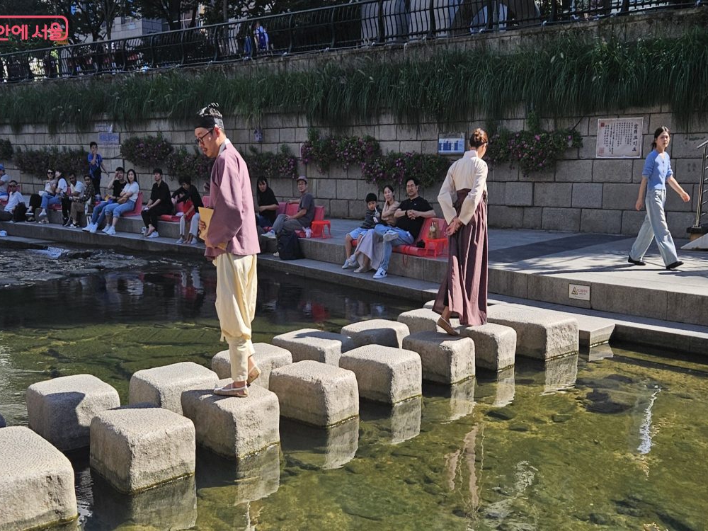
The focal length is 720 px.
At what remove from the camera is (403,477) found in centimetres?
440

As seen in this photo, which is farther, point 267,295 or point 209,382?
point 267,295

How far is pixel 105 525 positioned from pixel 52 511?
282mm

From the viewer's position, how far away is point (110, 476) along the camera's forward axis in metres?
4.41

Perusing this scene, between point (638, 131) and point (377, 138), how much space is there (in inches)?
229

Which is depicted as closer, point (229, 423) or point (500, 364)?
point (229, 423)

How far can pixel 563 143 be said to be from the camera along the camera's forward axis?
13.1 metres

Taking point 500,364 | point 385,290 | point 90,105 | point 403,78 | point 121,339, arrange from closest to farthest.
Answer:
point 500,364 < point 121,339 < point 385,290 < point 403,78 < point 90,105

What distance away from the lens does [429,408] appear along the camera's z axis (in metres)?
5.67

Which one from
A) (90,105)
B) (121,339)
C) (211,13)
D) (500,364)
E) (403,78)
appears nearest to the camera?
(500,364)

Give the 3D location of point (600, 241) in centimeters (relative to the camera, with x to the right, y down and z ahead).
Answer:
(404, -39, 1176)

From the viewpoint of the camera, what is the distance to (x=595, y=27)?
13.0m

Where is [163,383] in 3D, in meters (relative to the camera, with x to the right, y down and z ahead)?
(-1.36, 0.85, 5.23)

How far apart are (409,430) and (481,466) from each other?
81 centimetres

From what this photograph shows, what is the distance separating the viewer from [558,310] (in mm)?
8401

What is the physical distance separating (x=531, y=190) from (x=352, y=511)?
1069 cm

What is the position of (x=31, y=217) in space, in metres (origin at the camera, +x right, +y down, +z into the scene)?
(-8.21, -1.24, 18.66)

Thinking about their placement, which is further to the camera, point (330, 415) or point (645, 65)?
point (645, 65)

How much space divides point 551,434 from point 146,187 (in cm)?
1869

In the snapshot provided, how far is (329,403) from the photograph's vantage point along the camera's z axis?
521 cm

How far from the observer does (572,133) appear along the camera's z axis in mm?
13000

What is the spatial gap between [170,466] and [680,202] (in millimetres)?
10171

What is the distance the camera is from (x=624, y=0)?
12.9 meters
